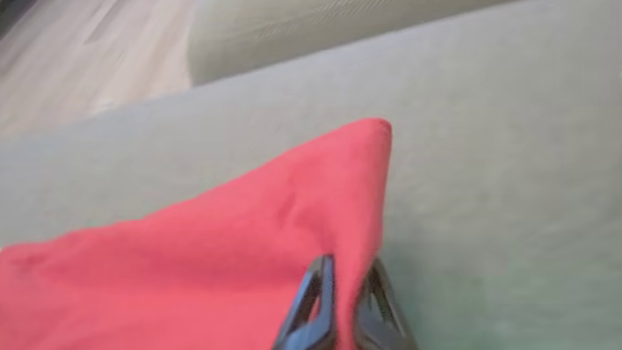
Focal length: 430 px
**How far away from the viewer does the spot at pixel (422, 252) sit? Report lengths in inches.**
I'd say 5.9 in.

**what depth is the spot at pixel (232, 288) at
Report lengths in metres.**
Depth: 0.139 m.

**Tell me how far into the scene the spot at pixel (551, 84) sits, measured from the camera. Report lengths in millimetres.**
Around 187 mm.

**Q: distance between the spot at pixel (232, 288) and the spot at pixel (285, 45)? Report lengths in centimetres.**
Around 33.7 cm.

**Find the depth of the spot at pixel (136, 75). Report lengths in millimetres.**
The depth is 1336 mm.

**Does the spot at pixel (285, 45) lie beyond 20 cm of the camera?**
yes

